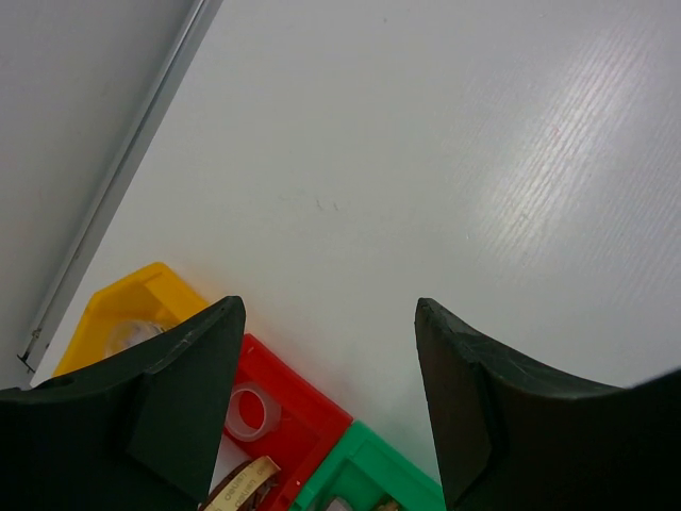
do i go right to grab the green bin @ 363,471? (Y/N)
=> Y
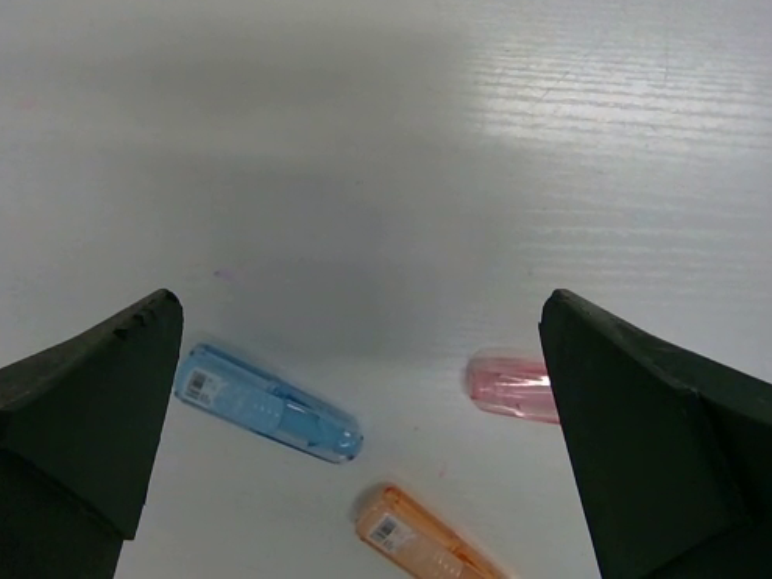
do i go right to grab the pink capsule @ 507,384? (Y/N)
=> Y
